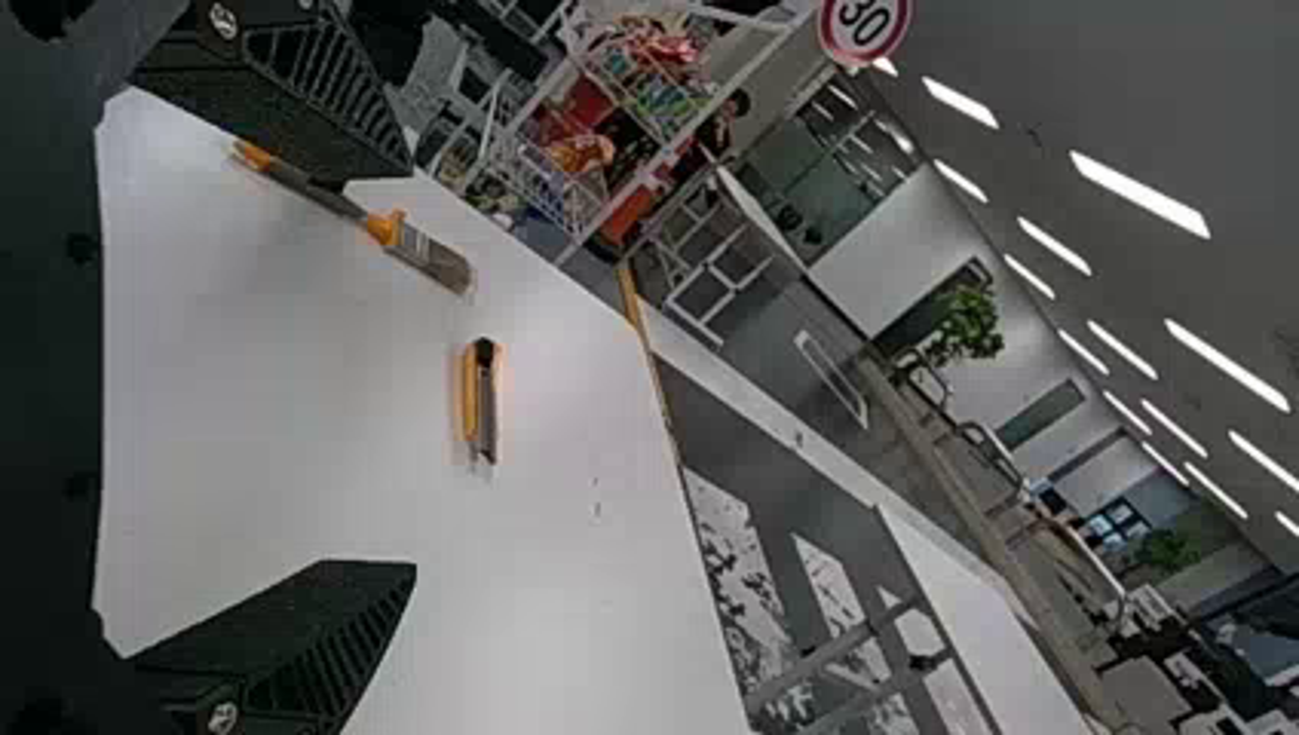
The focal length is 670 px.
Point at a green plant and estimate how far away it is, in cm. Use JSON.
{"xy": [966, 338], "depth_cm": 706.9}
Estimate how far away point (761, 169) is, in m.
6.861
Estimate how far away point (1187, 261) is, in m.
4.677
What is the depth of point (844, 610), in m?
2.796
